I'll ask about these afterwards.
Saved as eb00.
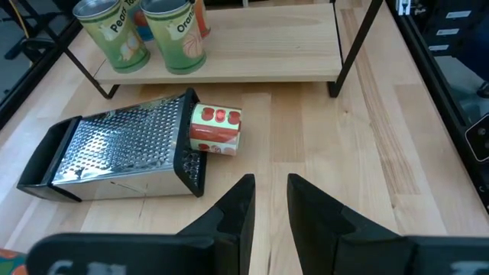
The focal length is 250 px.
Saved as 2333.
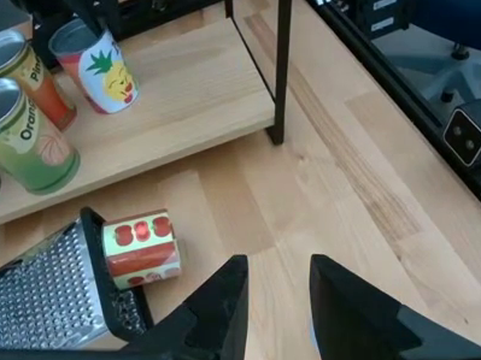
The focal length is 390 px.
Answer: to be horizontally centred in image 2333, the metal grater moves right.
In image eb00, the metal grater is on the left.
